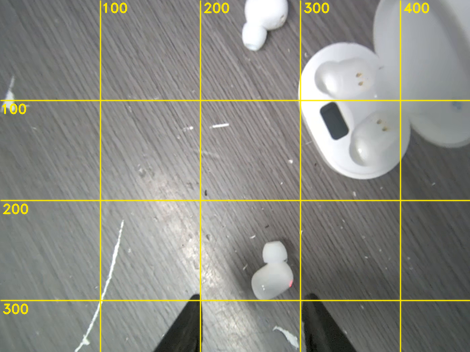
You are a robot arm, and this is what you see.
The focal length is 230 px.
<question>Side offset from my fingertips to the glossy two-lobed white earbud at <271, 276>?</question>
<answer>Right: 1.1 cm.</answer>
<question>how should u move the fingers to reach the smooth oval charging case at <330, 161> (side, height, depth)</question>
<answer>Right: 3.6 cm, up: 4.7 cm and forward: 3.3 cm.</answer>
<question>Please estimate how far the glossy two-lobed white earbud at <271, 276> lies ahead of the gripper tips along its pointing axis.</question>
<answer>About 2.4 cm.</answer>
